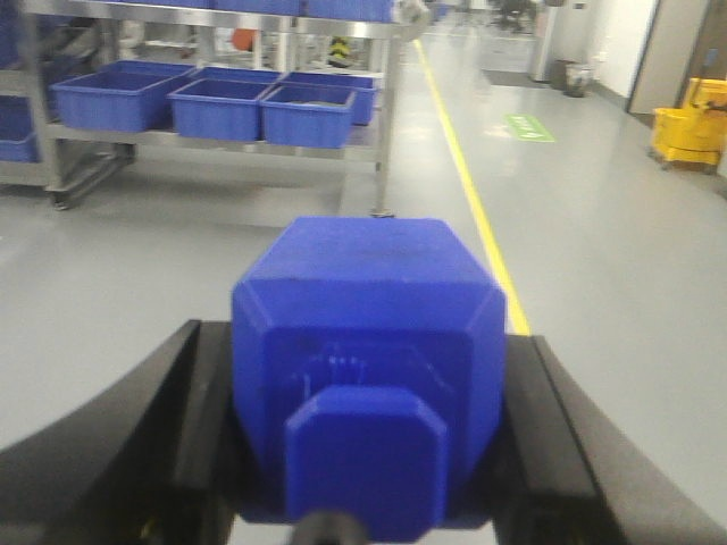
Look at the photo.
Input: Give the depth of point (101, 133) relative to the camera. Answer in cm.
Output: 236.6 cm.
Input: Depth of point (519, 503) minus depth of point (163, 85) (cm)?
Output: -243.8 cm.
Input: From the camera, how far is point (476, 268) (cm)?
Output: 9.7 cm.
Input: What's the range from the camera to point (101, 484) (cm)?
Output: 6.5 cm.
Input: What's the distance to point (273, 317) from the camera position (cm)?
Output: 8.3 cm.
